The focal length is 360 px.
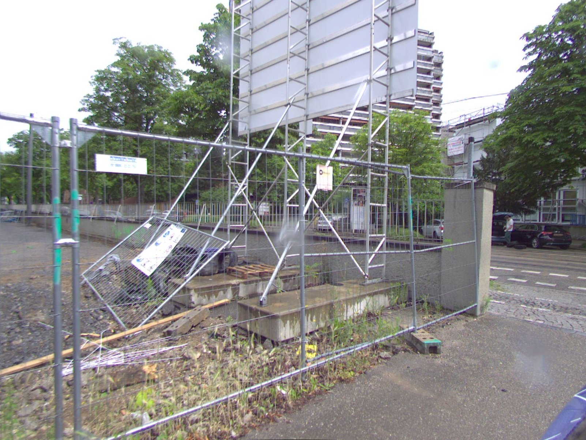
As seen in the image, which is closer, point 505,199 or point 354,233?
point 354,233

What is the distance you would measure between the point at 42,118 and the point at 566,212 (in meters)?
38.5

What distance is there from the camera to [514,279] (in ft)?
33.3

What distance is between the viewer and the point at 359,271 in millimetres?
7036

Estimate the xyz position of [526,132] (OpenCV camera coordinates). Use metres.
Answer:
(12.69, -4.54, 19.69)

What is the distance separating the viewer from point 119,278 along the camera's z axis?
24.2 feet

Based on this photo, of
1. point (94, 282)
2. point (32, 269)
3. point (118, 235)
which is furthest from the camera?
point (118, 235)

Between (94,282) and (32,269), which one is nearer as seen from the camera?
(94,282)

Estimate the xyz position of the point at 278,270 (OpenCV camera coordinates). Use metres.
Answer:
(-0.27, 0.91, 6.79)

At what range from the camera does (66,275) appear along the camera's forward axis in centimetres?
832

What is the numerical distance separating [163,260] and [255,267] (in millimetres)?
1619

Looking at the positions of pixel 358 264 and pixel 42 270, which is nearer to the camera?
pixel 358 264

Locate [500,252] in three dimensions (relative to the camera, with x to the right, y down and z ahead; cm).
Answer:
(968, 144, 1693)

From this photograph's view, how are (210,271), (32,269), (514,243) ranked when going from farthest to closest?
(514,243) > (32,269) > (210,271)

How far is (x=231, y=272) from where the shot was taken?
6694mm

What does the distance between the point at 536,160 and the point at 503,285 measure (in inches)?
735

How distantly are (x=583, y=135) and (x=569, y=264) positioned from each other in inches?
445

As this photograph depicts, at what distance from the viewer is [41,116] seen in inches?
78.6

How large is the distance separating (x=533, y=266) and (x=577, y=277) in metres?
1.74

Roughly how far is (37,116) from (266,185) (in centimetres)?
4463

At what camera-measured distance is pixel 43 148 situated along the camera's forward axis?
150 feet

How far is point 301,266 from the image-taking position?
275 inches

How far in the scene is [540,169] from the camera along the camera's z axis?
23614 millimetres
